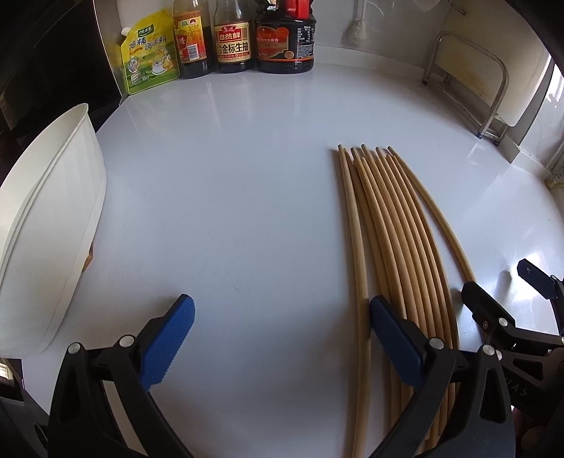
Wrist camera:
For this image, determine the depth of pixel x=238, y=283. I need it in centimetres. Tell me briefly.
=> Depth: 12 centimetres.
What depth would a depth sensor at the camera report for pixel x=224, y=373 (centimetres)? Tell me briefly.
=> 10 centimetres, roughly.
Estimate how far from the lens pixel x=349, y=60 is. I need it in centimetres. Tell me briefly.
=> It's roughly 32 centimetres from the lens.
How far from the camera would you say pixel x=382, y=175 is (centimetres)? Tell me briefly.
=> It's roughly 16 centimetres from the lens.
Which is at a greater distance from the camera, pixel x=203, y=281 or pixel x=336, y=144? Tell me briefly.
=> Pixel x=336, y=144 is further.
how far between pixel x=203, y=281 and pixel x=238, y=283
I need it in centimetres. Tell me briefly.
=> Roughly 2 centimetres in a straight line.
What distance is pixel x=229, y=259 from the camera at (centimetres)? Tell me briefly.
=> Estimated at 13 centimetres.
